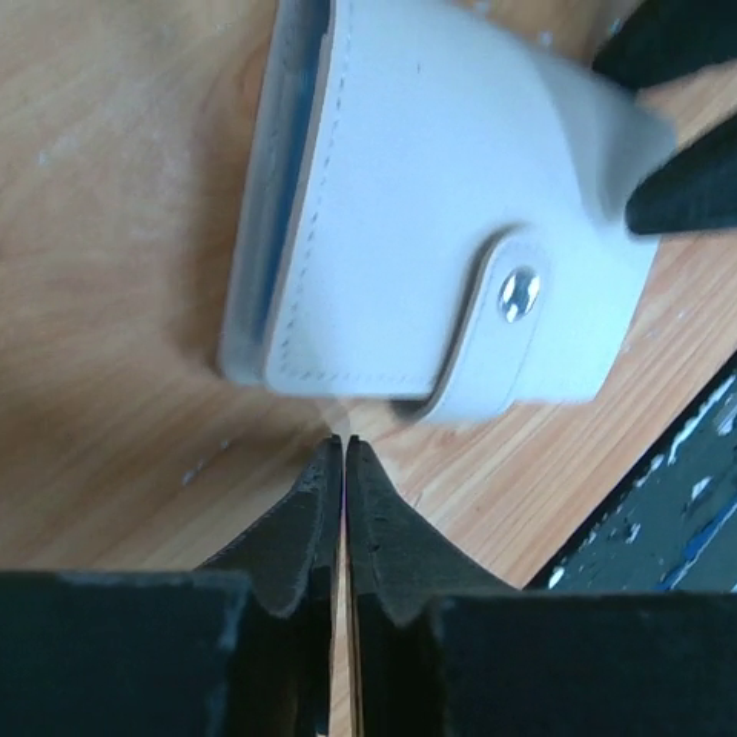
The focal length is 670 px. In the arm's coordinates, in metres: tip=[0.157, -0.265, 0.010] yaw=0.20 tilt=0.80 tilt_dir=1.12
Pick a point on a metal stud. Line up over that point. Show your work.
Metal stud: at (518, 295)
Spot straight below the gripper: (333, 446)
Offset right in the picture ≈ 0.029 m
Offset up in the picture ≈ 0.037 m
Picture right, in the arm's axes = (cos(yaw), sin(yaw)) = (cos(0.20), sin(0.20)) = (0.980, 0.199)
Picture up, in the arm's axes = (-sin(yaw), cos(yaw)) = (-0.199, 0.980)
Move = offset right × picture right + offset up × picture up = 0.029 × (0.980, 0.199) + 0.037 × (-0.199, 0.980) = (0.021, 0.042) m
New position = tip + move = (0.157, -0.265) + (0.021, 0.042) = (0.178, -0.223) m
Length of the move = √(0.021² + 0.042²) = 0.047 m
Lined up already (within 0.02 m)? 0.047 ≥ 0.02, so no
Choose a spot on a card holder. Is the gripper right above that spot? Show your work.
Card holder: at (424, 200)
Spot straight below the gripper: (333, 446)
Offset right in the picture ≈ 0.004 m
Offset up in the picture ≈ 0.056 m
Picture right, in the arm's axes = (cos(yaw), sin(yaw)) = (cos(0.20), sin(0.20)) = (0.980, 0.199)
Picture up, in the arm's axes = (-sin(yaw), cos(yaw)) = (-0.199, 0.980)
Move = offset right × picture right + offset up × picture up = 0.004 × (0.980, 0.199) + 0.056 × (-0.199, 0.980) = (-0.007, 0.056) m
New position = tip + move = (0.157, -0.265) + (-0.007, 0.056) = (0.150, -0.209) m
Length of the move = √((-0.007)² + 0.056²) = 0.056 m
Lined up (within 0.02 m)? 0.056 ≥ 0.02, so no
